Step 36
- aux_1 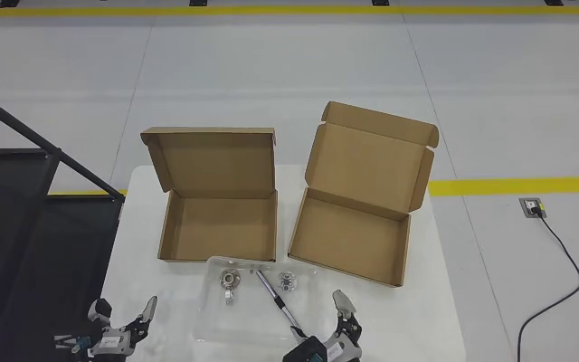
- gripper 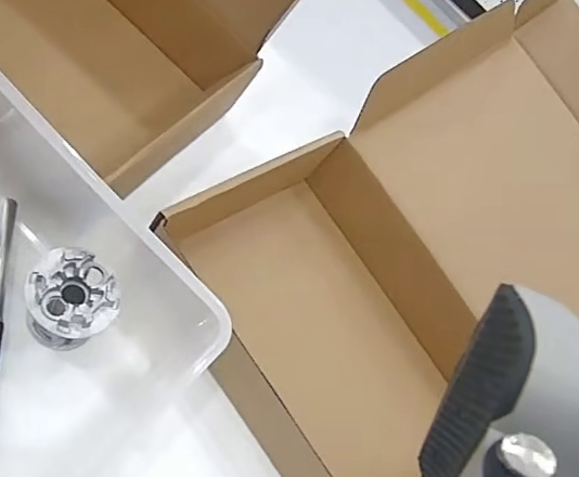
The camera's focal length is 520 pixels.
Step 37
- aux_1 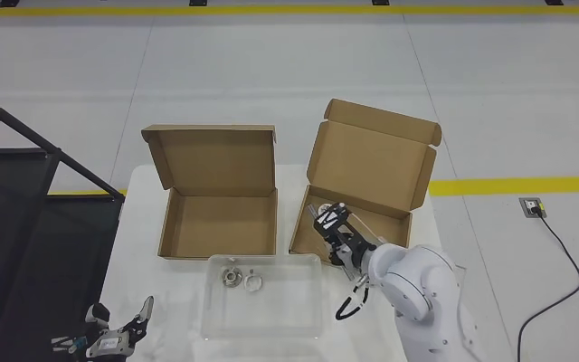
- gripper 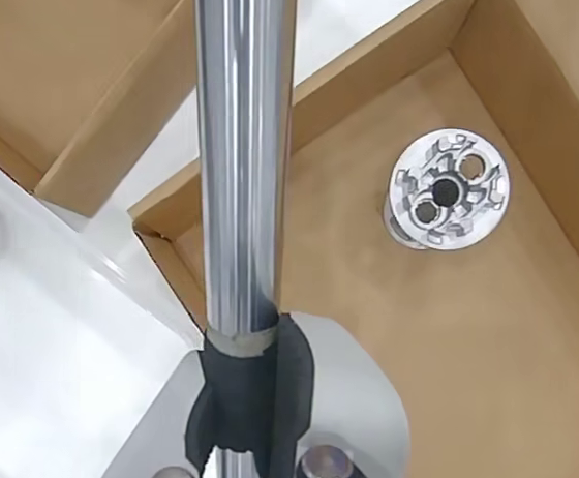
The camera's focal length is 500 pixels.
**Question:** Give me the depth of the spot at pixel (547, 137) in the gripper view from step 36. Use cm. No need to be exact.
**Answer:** 48 cm

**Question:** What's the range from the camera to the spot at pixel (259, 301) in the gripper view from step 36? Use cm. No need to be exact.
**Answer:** 41 cm

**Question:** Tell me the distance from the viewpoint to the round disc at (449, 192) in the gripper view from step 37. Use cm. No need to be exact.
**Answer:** 25 cm

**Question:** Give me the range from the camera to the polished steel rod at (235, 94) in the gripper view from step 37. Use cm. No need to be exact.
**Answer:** 9 cm

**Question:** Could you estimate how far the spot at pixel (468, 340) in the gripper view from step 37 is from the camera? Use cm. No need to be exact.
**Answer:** 30 cm

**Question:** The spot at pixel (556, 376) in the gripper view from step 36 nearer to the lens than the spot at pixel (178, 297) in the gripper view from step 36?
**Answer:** Yep

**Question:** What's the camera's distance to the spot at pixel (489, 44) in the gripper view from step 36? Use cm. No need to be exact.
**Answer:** 48 cm

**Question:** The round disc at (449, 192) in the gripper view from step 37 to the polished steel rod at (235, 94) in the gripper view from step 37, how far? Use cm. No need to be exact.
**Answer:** 19 cm

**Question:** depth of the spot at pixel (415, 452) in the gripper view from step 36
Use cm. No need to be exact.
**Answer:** 43 cm

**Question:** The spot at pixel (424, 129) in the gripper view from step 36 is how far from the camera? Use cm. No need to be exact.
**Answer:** 46 cm

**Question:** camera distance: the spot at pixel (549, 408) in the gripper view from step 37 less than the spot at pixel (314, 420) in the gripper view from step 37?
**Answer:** Nope

